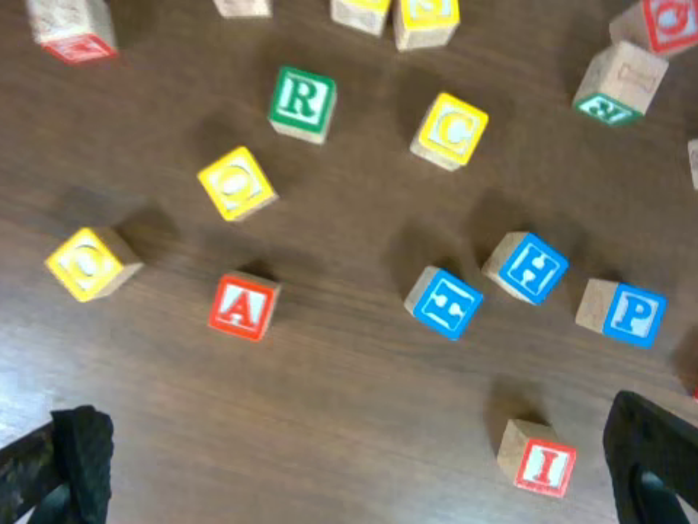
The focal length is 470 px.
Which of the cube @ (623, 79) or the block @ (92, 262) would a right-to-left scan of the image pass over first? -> The cube.
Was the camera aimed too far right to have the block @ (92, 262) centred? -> Yes.
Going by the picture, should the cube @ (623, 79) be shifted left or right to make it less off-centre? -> Left.
